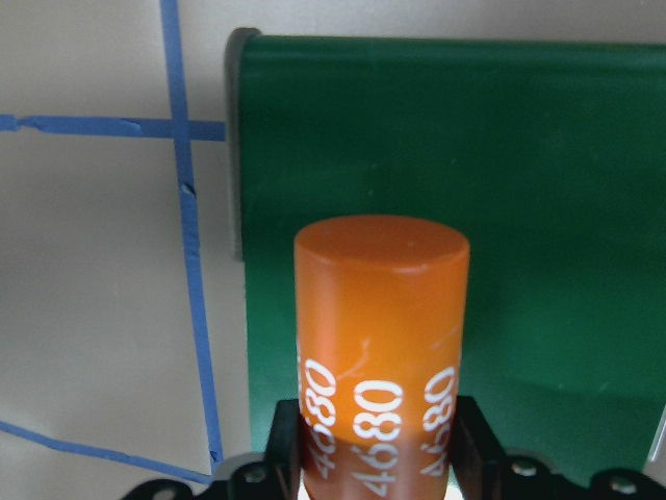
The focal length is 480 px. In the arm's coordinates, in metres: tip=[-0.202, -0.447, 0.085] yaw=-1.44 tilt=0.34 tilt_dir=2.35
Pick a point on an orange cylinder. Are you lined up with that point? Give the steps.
Orange cylinder: at (382, 278)
Going straight down, the gripper lands at: (373, 425)
Error right in the image ≈ 0.008 m
Error up in the image ≈ 0.063 m
Image right, in the arm's axes = (cos(yaw), sin(yaw)) = (cos(-1.44), sin(-1.44)) = (0.130, -0.991)
Image up, in the arm's axes = (-sin(yaw), cos(yaw)) = (0.991, 0.130)
Move = error right × image right + error up × image up = 0.008 × (0.130, -0.991) + 0.063 × (0.991, 0.130) = (0.063, 0.000) m
New position = tip + move = (-0.202, -0.447) + (0.063, 0.000) = (-0.139, -0.447) m
Distance to move = √(0.063² + 0.000²) = 0.063 m
Lined up (within 0.02 m)? 0.063 ≥ 0.02, so no
